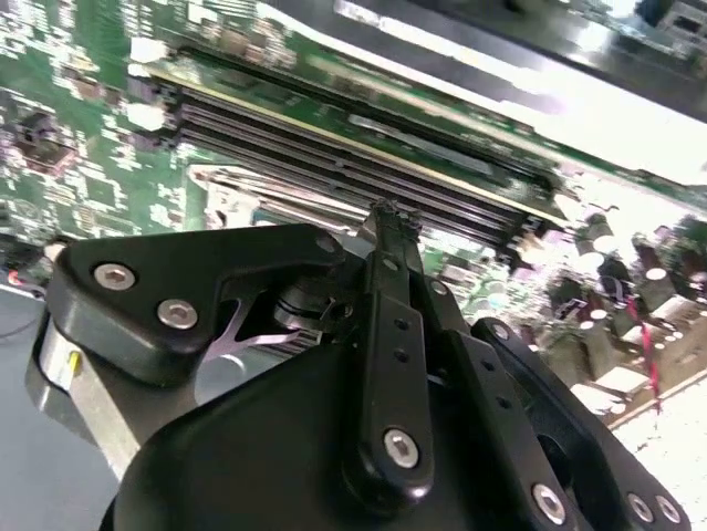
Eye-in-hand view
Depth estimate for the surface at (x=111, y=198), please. 19.9 centimetres
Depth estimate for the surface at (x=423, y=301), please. 11.7 centimetres
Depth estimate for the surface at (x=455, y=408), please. 8.6 centimetres
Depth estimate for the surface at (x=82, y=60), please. 15.5 centimetres
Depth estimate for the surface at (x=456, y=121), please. 14.9 centimetres
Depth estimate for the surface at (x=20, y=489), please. 19.2 centimetres
